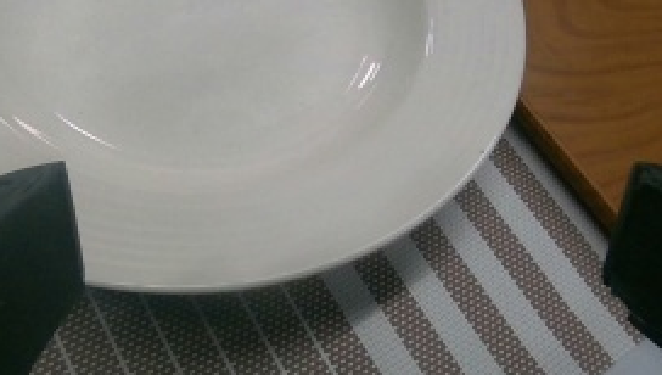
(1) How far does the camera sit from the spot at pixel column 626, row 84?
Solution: Around 22.2 centimetres.
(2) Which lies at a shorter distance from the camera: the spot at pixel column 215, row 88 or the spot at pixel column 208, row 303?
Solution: The spot at pixel column 208, row 303.
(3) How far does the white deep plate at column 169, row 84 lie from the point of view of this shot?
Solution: Around 18.1 centimetres.
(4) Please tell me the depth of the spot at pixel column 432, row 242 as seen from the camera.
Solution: Around 18.0 centimetres.
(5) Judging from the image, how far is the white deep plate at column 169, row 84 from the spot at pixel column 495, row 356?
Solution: Around 14.0 centimetres.
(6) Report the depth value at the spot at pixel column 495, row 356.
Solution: Around 16.5 centimetres.
